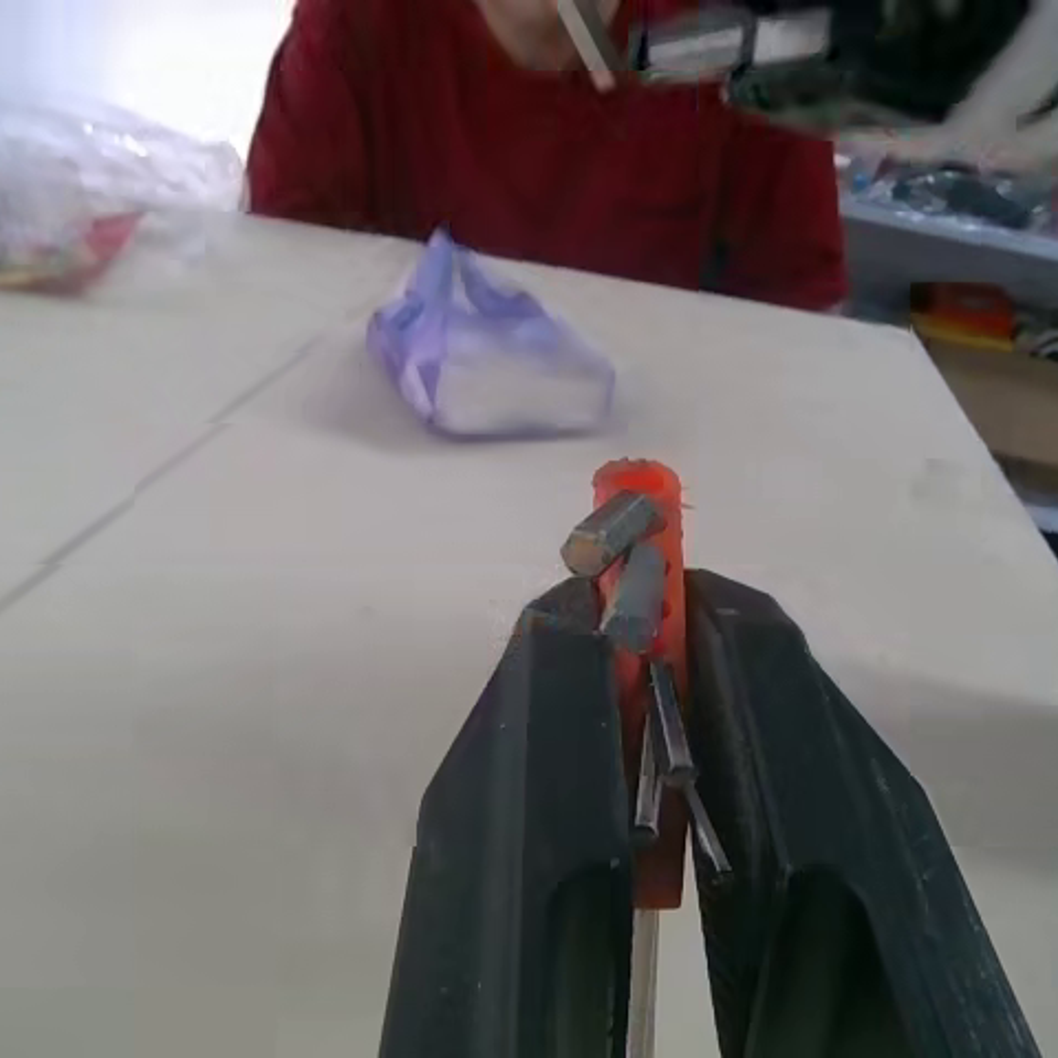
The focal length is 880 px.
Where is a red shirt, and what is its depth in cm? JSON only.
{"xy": [404, 126], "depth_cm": 78.0}
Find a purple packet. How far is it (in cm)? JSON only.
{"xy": [477, 358], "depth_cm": 39.4}
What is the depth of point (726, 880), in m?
0.066
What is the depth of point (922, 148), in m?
0.191
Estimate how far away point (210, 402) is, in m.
0.409
